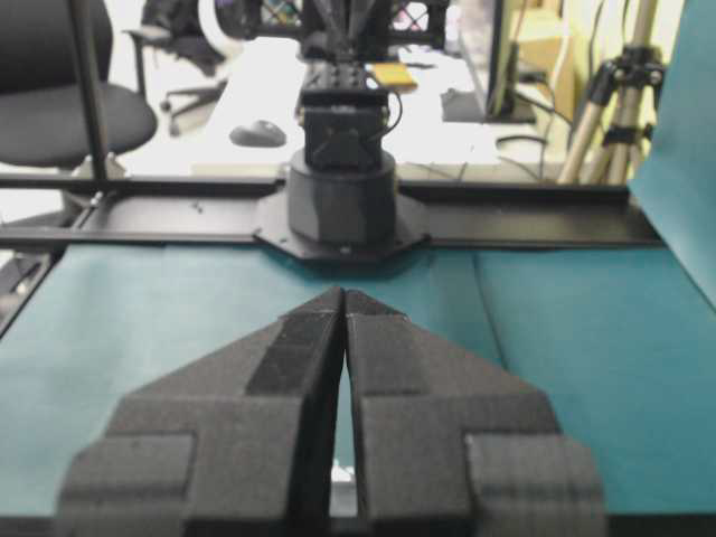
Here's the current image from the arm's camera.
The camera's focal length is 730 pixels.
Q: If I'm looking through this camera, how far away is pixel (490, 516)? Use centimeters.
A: 7.7 cm.
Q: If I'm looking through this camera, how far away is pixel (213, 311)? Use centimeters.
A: 65.5 cm.
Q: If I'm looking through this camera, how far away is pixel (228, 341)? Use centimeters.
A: 61.9 cm.
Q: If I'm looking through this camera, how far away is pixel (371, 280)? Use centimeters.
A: 70.3 cm.
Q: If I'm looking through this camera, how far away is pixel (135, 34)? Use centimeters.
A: 261.5 cm.
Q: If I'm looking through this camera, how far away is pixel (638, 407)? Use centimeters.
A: 57.0 cm.
